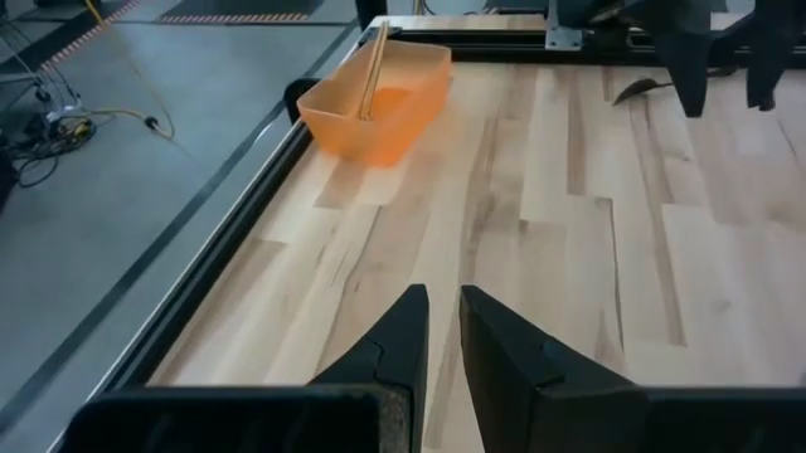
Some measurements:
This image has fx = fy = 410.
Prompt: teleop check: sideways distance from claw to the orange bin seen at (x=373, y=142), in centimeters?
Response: The TCP must translate sideways to align with the orange bin seen at (x=373, y=142), by 4.8cm to the left.

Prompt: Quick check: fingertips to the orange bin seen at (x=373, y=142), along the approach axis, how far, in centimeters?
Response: The approach-axis offset between the TCP and the orange bin seen at (x=373, y=142) is 36.2cm.

